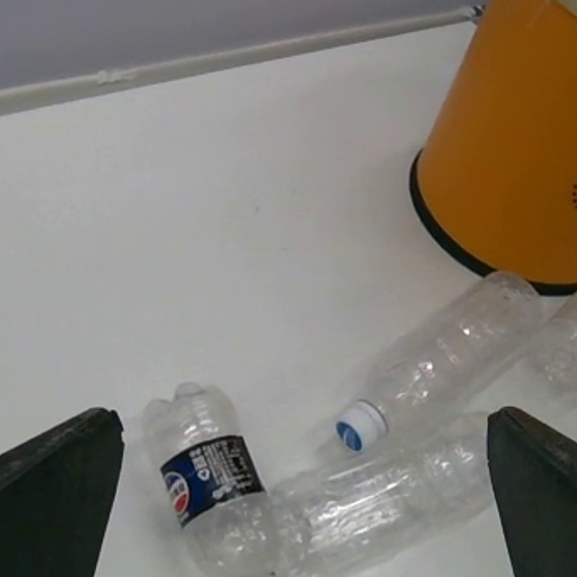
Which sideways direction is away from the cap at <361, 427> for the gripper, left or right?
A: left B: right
A
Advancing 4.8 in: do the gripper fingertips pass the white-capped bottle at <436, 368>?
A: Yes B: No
B
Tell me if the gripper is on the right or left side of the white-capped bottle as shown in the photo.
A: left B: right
A
